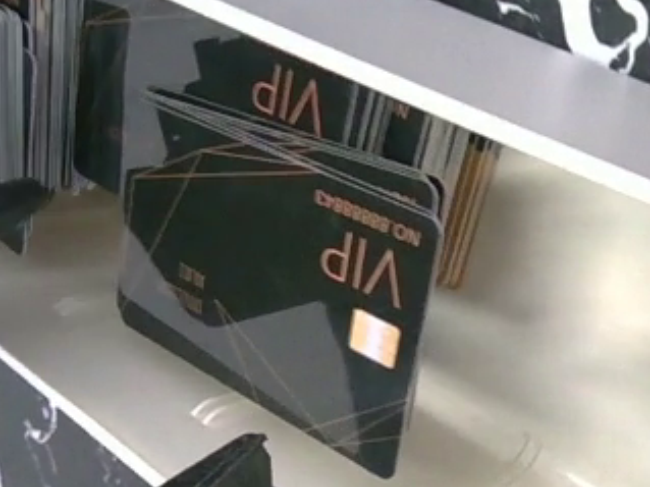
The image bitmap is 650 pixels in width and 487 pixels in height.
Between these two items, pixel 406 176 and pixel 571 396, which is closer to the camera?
pixel 406 176

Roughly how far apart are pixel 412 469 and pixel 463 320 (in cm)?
4.2

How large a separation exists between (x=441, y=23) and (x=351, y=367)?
7.3 centimetres

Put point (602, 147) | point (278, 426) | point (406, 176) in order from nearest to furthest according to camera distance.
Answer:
point (602, 147) → point (406, 176) → point (278, 426)

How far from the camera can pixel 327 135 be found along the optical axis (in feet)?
0.583

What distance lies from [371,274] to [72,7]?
109 millimetres

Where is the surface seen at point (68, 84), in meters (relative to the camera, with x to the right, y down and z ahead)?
(-0.060, -0.037, 0.231)

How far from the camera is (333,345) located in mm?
174

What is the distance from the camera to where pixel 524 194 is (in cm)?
20.3

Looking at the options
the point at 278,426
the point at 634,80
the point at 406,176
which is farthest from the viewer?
the point at 278,426

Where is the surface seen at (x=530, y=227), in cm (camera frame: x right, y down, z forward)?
(4.8, -0.4, 20.3)

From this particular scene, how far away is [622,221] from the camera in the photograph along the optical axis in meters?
0.188

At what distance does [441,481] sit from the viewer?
0.195 meters

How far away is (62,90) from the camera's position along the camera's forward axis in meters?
0.231

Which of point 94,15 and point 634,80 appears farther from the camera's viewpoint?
point 94,15

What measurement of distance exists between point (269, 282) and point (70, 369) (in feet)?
0.190

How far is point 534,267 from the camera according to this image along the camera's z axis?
0.671 ft

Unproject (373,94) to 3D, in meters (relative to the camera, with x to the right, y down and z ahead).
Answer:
(0.010, -0.028, 0.171)

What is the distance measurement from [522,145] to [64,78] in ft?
0.471

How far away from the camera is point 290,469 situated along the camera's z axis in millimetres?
189

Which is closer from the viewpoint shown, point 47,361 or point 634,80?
point 634,80

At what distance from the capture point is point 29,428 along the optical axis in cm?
39.3

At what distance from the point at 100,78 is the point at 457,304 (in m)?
0.099
